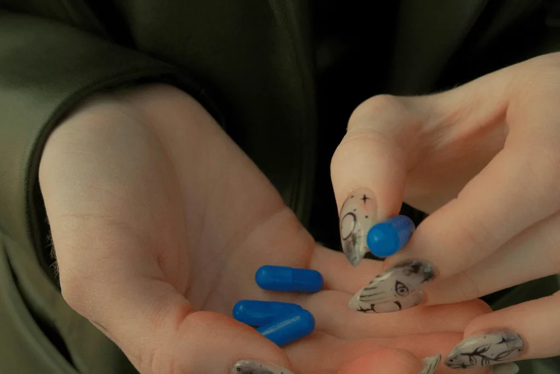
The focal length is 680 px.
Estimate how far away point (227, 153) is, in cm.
23.6
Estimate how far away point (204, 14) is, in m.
0.23
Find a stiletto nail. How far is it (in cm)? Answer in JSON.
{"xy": [395, 288], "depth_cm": 17.0}
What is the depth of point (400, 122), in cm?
18.5
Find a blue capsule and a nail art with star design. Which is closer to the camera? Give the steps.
Blue capsule: pixel (262, 311), depth ≈ 20.8 cm
Nail art with star design: pixel (357, 224), depth ≈ 16.5 cm
Compare the depths: 16.5 < 20.8
Closer to the camera: nail art with star design
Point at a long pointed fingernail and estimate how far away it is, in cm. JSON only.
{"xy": [486, 350], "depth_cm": 17.1}
